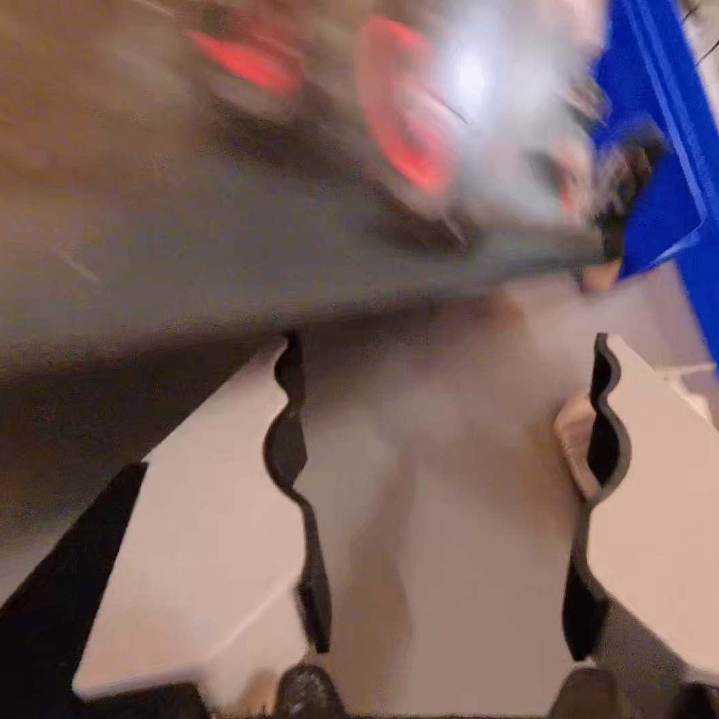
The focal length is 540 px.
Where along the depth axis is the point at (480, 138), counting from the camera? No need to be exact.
5 inches.
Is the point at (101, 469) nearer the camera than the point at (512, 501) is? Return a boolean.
True
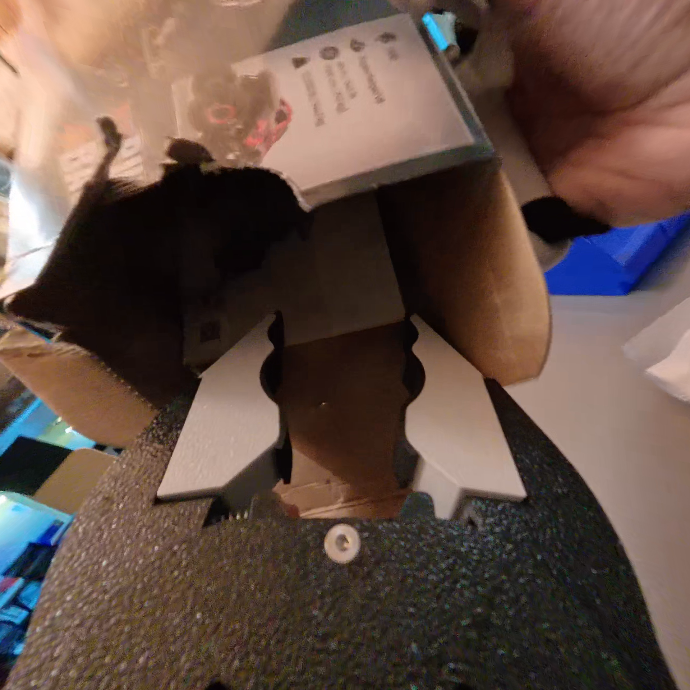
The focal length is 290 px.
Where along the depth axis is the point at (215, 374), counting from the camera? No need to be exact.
4 inches.
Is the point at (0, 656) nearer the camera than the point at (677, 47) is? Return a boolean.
False
